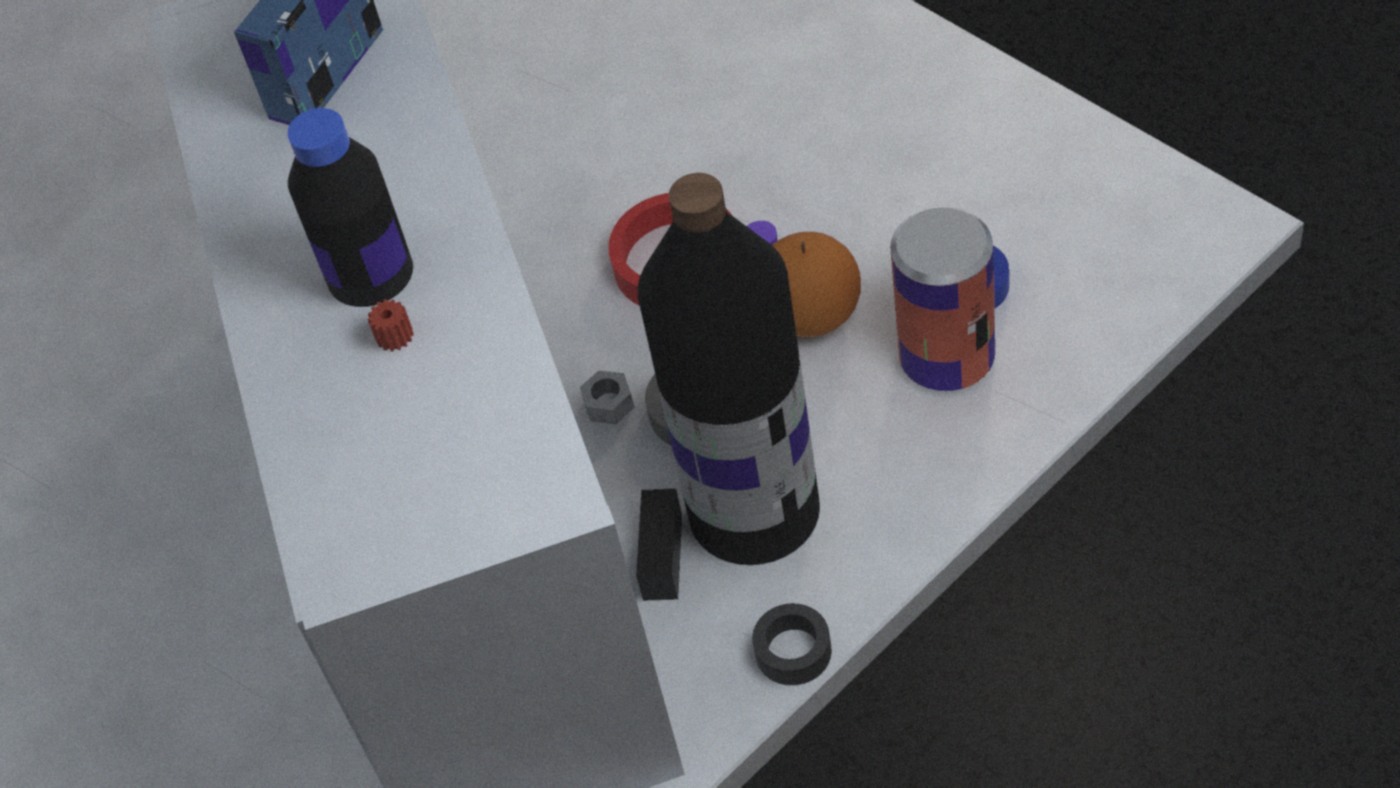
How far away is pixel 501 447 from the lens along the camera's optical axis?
1123 mm

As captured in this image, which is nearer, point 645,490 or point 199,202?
point 199,202

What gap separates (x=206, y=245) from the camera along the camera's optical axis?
4.063ft

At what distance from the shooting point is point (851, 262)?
4.807 feet

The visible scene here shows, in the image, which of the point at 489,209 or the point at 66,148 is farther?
the point at 66,148

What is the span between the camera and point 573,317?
5.038ft

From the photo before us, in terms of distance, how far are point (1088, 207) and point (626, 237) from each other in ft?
1.10

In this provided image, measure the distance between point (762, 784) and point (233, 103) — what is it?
108.0 centimetres

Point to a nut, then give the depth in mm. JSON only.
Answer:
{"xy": [603, 387], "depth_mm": 1484}

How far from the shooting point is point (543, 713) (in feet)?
3.94

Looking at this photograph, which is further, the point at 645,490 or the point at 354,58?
the point at 645,490

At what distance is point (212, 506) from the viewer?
1473 millimetres

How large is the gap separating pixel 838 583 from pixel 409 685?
1.121ft

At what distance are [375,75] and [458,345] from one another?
0.23 metres

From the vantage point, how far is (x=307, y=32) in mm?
1256

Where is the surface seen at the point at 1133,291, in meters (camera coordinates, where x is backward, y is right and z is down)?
(-1.487, 0.302, -0.071)

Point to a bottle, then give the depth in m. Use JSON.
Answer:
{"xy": [346, 211], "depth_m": 1.134}

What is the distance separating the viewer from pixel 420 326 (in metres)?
1.18

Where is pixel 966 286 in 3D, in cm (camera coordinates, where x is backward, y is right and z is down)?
(-136.5, 17.0, -6.9)
